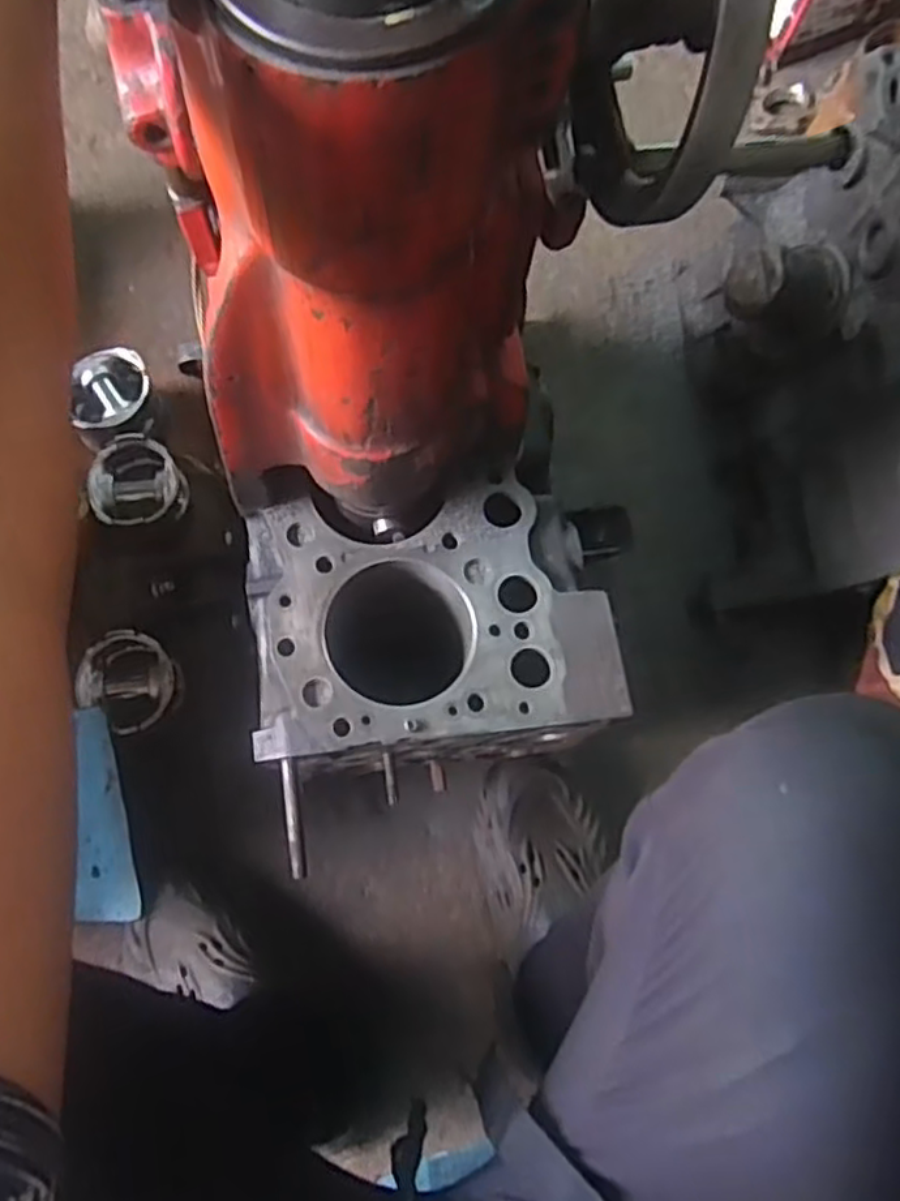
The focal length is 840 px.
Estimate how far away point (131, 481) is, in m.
0.824
